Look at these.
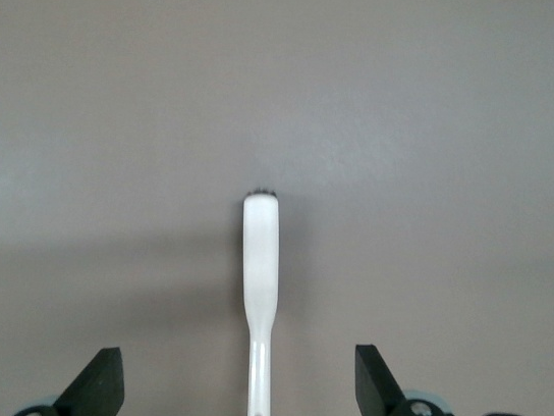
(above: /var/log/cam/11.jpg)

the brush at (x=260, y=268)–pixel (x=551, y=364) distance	38.2 centimetres
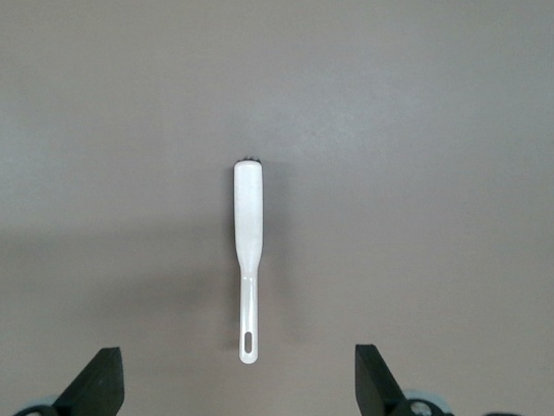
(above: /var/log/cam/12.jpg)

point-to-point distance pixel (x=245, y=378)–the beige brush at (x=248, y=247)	22.9 centimetres
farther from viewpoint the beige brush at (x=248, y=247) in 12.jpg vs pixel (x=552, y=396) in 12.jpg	Pixel (x=552, y=396) in 12.jpg
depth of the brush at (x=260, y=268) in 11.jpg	43.4 centimetres
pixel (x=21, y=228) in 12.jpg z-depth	59.0 centimetres
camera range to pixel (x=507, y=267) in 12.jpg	61.4 centimetres
